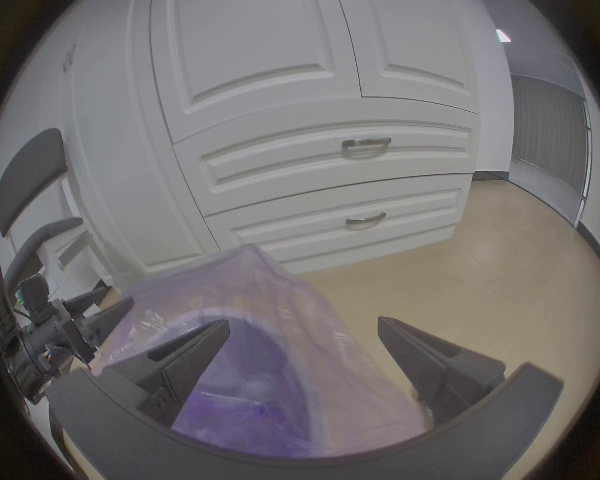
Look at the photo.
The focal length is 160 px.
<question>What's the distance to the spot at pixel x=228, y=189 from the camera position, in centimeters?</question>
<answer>32.4 cm</answer>
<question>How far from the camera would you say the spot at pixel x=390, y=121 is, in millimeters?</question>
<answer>260 mm</answer>
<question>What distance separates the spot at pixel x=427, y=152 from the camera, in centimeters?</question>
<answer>29.6 cm</answer>
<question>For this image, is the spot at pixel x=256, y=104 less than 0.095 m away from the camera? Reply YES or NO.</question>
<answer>NO</answer>
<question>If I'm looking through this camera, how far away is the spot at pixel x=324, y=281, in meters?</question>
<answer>0.469 m</answer>
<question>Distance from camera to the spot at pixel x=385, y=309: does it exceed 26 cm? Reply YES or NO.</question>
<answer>YES</answer>
